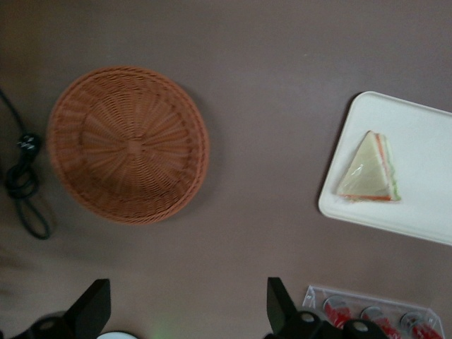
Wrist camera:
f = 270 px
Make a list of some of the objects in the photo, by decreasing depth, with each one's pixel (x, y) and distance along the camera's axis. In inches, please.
1. red soda can: [335, 308]; 24.0 in
2. triangular sandwich: [370, 176]; 22.5 in
3. black coiled cable: [22, 182]; 22.1 in
4. white rectangular tray: [419, 136]; 21.9 in
5. brown wicker basket: [128, 143]; 21.2 in

